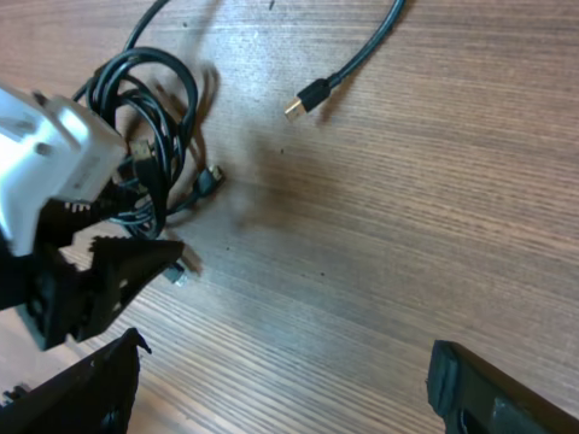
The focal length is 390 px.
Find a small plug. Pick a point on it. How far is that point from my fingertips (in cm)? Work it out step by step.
Where the fingertips would meet: pixel (288, 359), depth ≈ 9.5 cm
Small plug: pixel (315, 92), depth ≈ 24.5 cm
Ahead = object depth − fingertip depth = 24.5 − 9.5 = 15.0 cm
Right of the fingertips ≈ 1.7 cm
Down from the fingertips ≈ -11.2 cm
Straight-line distance = √(ahead² + right² + down²) = √(15.0² + 1.7² + (-11.2)²) = 18.8 cm
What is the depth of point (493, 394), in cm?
7.0
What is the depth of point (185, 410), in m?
0.373
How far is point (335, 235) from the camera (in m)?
0.268
